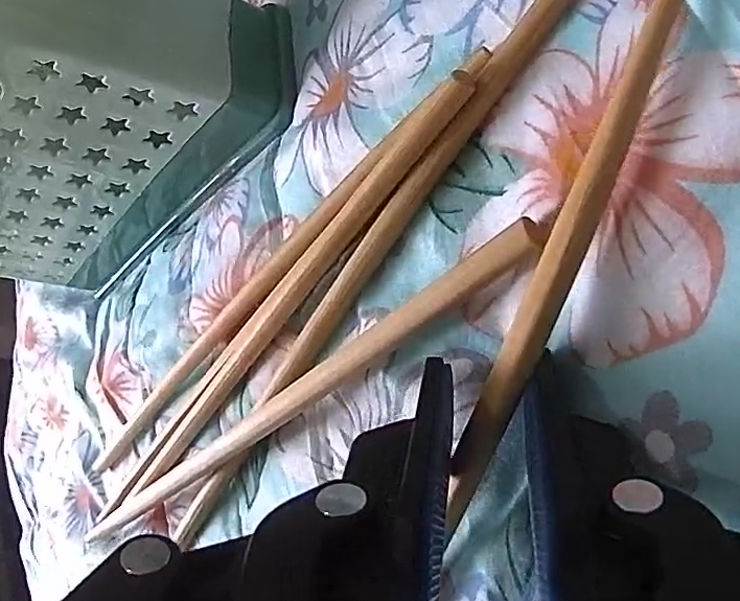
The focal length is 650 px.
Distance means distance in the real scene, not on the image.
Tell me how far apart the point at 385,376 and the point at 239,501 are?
0.078 meters

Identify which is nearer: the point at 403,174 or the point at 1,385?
the point at 403,174

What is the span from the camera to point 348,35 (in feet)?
0.591

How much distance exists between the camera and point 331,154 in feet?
0.572

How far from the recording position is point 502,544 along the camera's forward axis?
0.385ft

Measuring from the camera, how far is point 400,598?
7.5 cm

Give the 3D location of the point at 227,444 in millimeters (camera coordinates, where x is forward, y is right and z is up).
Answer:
(187, -43, -43)

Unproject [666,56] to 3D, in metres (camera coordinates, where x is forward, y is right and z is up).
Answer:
(0.102, 0.053, 0.044)

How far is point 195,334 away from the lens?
22.0 centimetres

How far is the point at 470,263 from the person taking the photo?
12.6 centimetres

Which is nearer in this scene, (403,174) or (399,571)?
(399,571)

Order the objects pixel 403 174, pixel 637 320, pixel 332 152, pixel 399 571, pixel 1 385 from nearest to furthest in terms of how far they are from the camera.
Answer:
pixel 399 571 → pixel 637 320 → pixel 403 174 → pixel 332 152 → pixel 1 385

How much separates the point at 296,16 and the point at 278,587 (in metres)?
0.195

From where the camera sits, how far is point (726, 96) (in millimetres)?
93

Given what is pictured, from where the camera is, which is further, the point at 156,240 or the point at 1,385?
the point at 1,385

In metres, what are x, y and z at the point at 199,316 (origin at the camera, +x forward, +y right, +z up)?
(0.218, -0.059, -0.006)

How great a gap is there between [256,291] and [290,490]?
5.9cm

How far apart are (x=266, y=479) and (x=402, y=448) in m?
0.093

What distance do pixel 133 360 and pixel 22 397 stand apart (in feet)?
0.640

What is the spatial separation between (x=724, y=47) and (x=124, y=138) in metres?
0.190

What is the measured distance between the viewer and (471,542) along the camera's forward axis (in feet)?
0.404

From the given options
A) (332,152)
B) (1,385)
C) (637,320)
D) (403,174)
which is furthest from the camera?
(1,385)

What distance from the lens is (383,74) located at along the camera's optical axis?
0.537 feet
